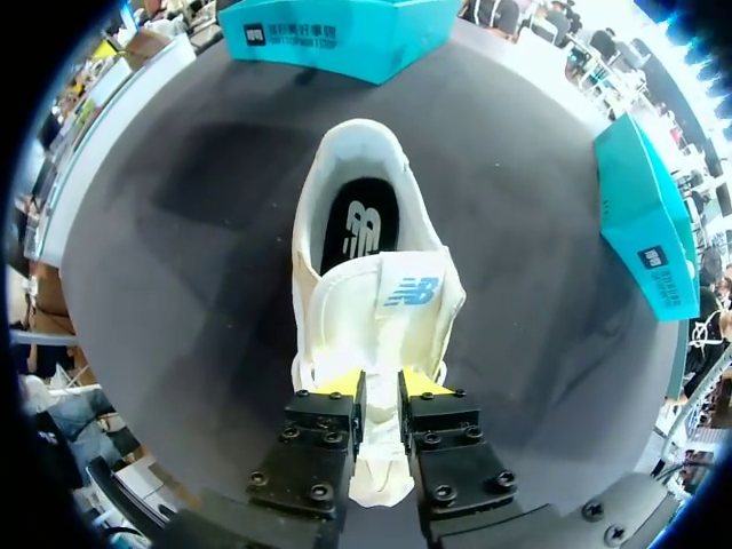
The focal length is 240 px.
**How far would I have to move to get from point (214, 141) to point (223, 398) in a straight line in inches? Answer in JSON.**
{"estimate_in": 13}

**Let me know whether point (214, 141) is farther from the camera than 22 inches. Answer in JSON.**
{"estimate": false}

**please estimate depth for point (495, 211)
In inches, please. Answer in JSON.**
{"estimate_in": 10}

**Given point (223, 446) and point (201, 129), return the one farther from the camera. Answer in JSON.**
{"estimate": "point (201, 129)"}

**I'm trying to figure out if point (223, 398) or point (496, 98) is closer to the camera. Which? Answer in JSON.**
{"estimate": "point (223, 398)"}

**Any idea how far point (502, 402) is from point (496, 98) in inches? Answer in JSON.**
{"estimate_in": 18}

